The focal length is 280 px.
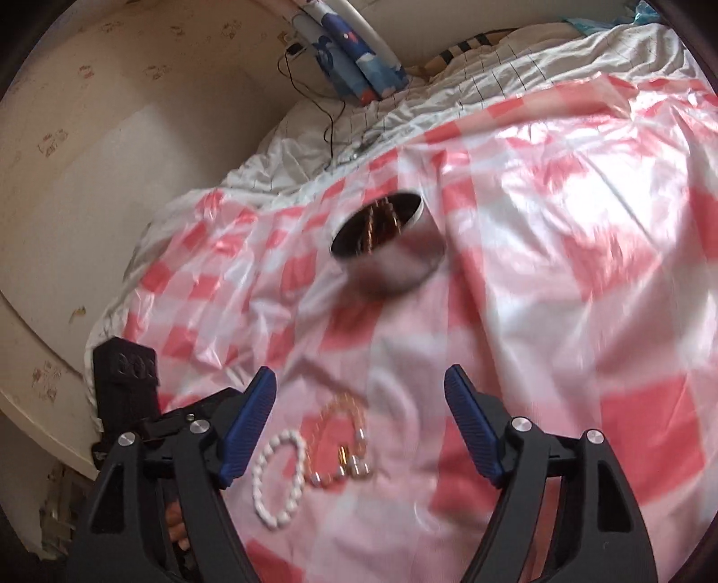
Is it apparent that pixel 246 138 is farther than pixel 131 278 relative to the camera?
Yes

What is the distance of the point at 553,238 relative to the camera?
15.2 cm

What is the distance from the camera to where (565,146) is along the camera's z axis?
19.7 centimetres

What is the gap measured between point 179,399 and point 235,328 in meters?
0.143

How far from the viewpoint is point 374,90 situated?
2.421 ft

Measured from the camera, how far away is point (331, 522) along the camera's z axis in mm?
126

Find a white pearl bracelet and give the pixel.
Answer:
[278,485]

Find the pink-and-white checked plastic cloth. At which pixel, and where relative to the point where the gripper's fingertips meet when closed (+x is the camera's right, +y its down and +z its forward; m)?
(561,224), offset (0.142, -0.091, 0.023)

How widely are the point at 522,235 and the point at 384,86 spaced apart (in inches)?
34.55

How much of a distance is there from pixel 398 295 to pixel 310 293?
4.81 inches

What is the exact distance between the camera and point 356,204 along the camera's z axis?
1.262 feet

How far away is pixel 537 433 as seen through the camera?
0.215ft

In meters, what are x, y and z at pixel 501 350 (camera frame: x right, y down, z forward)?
(0.075, 0.026, 0.132)

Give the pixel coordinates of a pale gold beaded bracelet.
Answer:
(340,431)

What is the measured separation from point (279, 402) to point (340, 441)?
9.0 centimetres

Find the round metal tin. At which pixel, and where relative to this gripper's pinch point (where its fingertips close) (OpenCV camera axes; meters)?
[391,251], offset (0.023, -0.075, 0.081)

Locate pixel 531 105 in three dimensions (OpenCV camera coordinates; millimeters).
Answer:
(241, -276, 258)

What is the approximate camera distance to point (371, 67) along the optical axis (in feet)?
2.199

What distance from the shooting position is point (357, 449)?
0.157 metres

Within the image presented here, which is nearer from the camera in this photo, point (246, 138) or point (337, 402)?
point (337, 402)

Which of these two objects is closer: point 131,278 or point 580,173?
point 580,173
